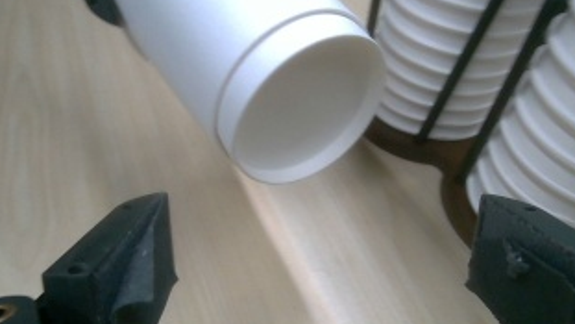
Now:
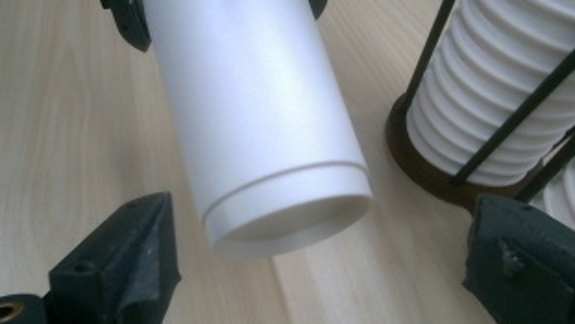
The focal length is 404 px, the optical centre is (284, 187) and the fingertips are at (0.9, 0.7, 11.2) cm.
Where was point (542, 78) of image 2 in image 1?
[478, 16]
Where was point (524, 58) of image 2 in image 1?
out of view
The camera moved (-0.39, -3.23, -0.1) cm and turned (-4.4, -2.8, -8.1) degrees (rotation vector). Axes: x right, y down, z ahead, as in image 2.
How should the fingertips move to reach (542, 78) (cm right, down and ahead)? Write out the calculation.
Same point in image 1: (478, 16)
Lens distortion: small
Without the rotation = (478, 16) rotated by (4.4, 2.8, 8.1) degrees = (536, 6)
Parallax in y = 6 − 78 = -72 px
Pixels from centre = 6 − 187 = -181 px
Depth = (focal length × move down − pixels from centre × move ahead) ÷ parallax = (404 × (-3.23) − (-181) × (-0.1)) ÷ (-72) = (-1304.92 − 18.1) ÷ (-72) = -1323.02 ÷ (-72) = 18.4 cm
Right of the camera = (x − centre x) × depth ÷ focal length = (542 − 284) × 18.4 ÷ 404 = 11.8 cm
Down from the camera = (y − centre y) × depth ÷ focal length = (78 − 187) × 18.4 ÷ 404 = -5.0 cm
From the fingertips = (right, down, depth) − fingertips = (11.8, -5.0, 18.4) − (0.9, 0.7, 11.2) = (10.9, -5.7, 7.2) cm
Would the fingertips close on that exact spot? no
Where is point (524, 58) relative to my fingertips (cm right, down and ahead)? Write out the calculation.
Same point in image 1: out of view, so can't triangulate
Estimated depth ≈ 18.3 cm
Right of the camera = (x − centre x) × depth ÷ focal length = (524 − 284) × 18.3 ÷ 404 = 10.9 cm
Down from the camera = (y − centre y) × depth ÷ focal length = (58 − 187) × 18.3 ÷ 404 = -5.8 cm
From the fingertips = (right, down, depth) − fingertips = (10.9, -5.8, 18.3) − (0.9, 0.7, 11.2) = (10.0, -6.5, 7.1) cm
Would the fingertips close on that exact spot? no
